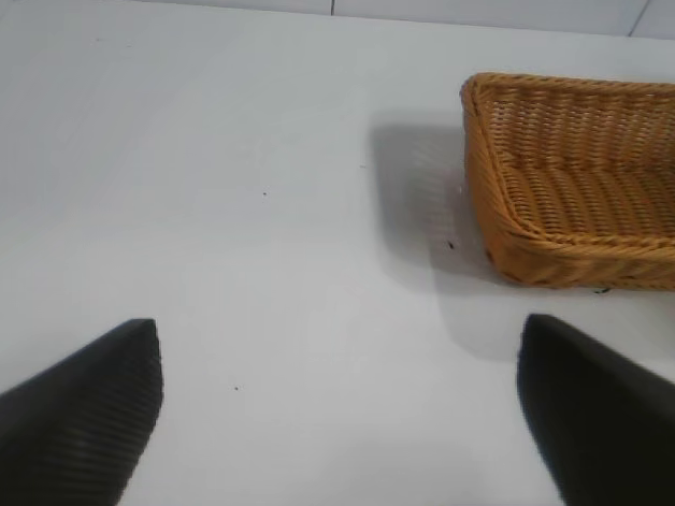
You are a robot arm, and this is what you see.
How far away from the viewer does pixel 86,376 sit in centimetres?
9.2 cm
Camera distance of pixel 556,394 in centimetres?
10.5 cm
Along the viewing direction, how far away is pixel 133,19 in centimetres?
63.8 cm
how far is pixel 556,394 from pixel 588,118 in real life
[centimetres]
47.4 cm
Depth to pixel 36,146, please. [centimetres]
51.3 cm
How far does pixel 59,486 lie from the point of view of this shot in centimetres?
8.3 cm
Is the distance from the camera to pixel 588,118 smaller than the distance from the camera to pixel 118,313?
No
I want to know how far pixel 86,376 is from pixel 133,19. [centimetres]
64.9 cm
